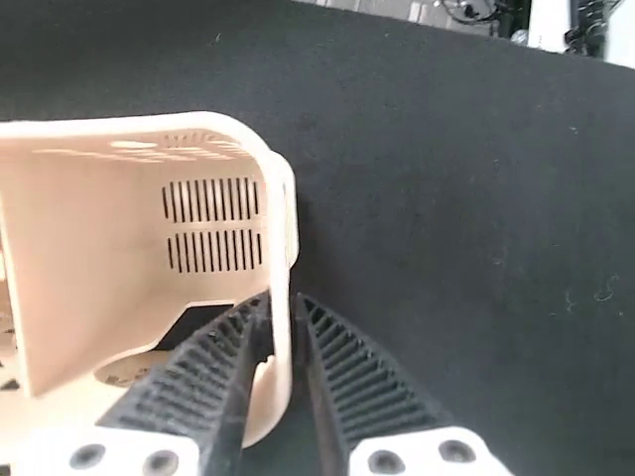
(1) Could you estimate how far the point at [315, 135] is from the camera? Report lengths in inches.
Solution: 10.7 in.
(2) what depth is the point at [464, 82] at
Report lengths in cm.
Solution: 27.6 cm.
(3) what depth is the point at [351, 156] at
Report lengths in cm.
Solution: 26.9 cm.
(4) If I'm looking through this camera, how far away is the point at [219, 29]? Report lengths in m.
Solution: 0.285 m.
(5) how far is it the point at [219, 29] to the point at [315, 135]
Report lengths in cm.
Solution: 9.3 cm.
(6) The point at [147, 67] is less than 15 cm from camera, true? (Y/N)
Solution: N.
